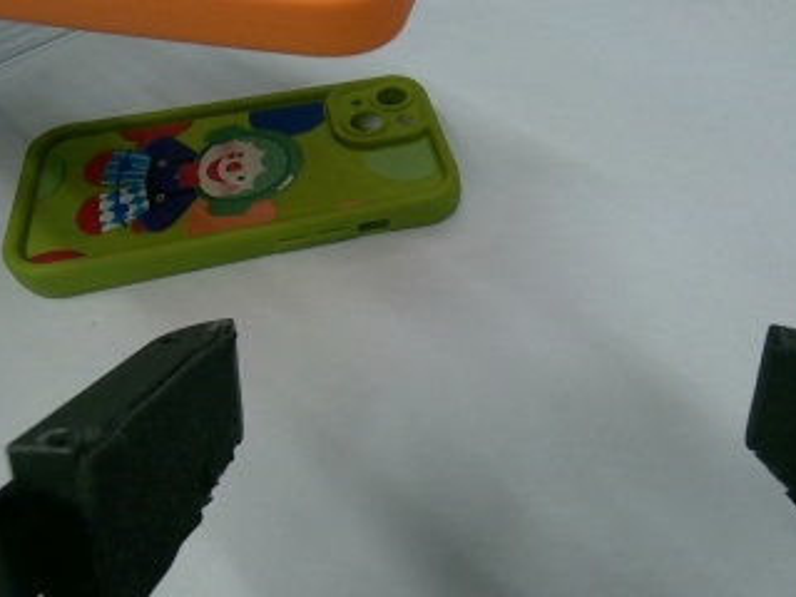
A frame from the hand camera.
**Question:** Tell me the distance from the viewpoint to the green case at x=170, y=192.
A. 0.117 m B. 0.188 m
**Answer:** B.

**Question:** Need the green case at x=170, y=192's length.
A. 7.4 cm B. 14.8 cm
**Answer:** B.

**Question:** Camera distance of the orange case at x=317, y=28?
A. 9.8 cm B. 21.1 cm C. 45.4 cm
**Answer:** A.

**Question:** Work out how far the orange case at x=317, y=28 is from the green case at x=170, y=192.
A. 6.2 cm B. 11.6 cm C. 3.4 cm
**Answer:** B.

